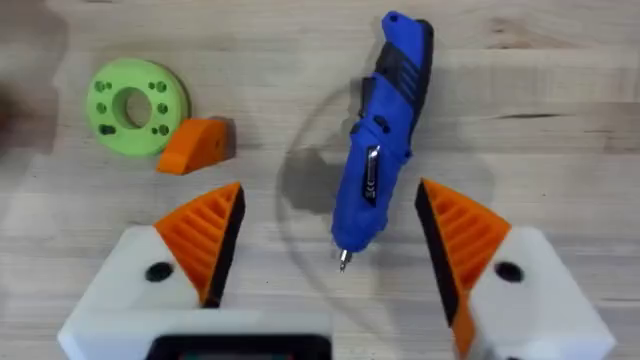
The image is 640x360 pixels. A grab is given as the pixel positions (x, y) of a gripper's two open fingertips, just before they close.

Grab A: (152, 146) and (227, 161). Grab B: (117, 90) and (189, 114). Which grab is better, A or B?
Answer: A

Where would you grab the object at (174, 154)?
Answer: [[184, 189], [205, 107]]

